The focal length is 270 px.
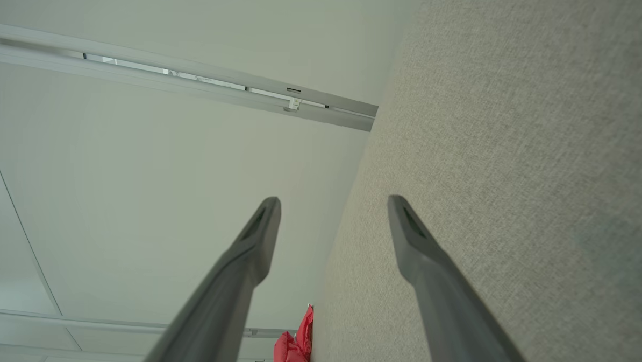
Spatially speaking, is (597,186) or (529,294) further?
(529,294)

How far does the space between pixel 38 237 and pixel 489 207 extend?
1.161 metres

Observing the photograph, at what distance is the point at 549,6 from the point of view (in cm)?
14.5

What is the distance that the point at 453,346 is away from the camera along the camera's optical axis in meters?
0.058

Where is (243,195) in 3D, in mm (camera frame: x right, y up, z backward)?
(-232, -43, -796)

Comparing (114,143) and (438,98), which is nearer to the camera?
(438,98)

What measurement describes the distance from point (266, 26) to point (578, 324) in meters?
0.679

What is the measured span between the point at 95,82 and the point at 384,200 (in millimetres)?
710

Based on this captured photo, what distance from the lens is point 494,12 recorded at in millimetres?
187

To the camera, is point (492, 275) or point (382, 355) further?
point (382, 355)

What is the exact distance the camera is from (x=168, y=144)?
69.5cm

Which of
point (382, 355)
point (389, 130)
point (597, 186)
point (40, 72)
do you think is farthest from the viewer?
point (40, 72)

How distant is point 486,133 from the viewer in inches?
7.01

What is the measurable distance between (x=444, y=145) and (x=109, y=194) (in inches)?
34.52

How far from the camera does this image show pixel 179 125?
677mm

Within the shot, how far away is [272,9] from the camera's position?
57.9 cm

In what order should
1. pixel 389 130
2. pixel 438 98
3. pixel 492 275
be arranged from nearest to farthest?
1. pixel 492 275
2. pixel 438 98
3. pixel 389 130

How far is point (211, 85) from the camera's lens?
645mm

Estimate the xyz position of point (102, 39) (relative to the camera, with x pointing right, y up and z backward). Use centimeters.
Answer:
(-48.5, 31.4, -57.1)

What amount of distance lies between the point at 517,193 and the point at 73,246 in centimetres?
112.7

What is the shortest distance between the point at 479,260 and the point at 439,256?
0.385 ft

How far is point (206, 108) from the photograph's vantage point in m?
0.665

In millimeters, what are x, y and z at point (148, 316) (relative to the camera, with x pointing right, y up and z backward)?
(-665, -522, -1002)
